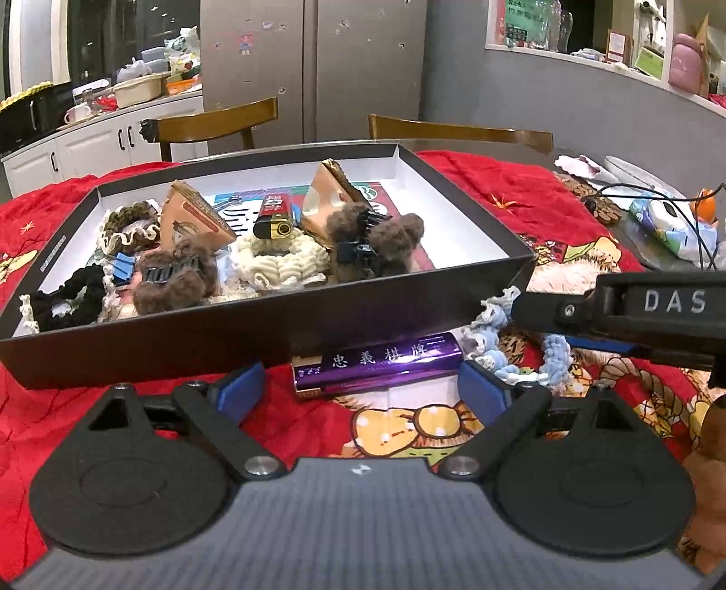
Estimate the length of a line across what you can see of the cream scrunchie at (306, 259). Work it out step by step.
Actual size ≈ 5.6 cm
Edge pixels: (233, 266), (327, 253)
Size in the image = sqrt((327 - 233)^2 + (266 - 253)^2) = 95 px
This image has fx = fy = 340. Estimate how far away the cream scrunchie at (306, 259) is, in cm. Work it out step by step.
Distance = focal length * actual size / size in the image = 340 * 5.6 / 95 = 20.0 cm
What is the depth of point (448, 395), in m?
0.15
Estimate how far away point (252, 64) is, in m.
1.06
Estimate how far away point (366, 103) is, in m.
1.30
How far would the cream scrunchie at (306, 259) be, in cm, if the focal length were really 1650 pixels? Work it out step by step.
Distance = focal length * actual size / size in the image = 1650 * 5.6 / 95 = 97.3 cm
